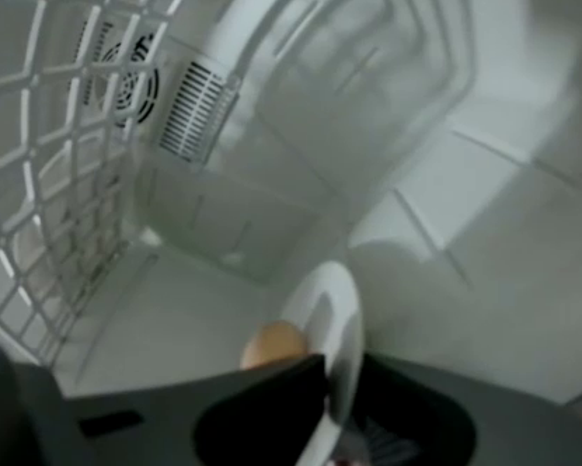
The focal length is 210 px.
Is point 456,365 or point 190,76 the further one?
point 190,76

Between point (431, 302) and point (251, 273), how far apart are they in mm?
240

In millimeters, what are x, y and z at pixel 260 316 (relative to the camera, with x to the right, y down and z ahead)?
(-44, 111, 273)

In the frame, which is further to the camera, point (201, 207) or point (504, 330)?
point (201, 207)

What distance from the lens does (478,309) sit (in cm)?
6.1

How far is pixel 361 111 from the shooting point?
0.537 feet

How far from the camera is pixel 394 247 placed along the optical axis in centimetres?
12.5

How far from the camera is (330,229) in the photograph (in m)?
0.217

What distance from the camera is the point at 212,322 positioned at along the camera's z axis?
239 mm

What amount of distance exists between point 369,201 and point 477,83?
134 millimetres

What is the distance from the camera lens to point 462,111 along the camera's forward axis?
117mm

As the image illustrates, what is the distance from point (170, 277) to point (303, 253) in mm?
168

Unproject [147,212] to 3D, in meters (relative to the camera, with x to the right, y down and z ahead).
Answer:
(-0.177, -0.027, 0.247)

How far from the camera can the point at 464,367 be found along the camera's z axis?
0.182ft

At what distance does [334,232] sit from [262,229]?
0.085 meters

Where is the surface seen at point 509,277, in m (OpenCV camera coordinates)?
(0.085, 0.016, 0.055)

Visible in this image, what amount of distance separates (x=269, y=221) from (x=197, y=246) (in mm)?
105

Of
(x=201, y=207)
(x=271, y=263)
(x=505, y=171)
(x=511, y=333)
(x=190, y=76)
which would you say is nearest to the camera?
(x=511, y=333)

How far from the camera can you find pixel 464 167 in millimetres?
98

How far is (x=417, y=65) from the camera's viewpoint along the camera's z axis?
13.1 centimetres

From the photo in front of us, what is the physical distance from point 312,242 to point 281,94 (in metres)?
0.152

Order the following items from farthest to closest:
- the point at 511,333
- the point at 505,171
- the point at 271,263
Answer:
the point at 271,263 → the point at 505,171 → the point at 511,333

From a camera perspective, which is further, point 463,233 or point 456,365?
point 463,233
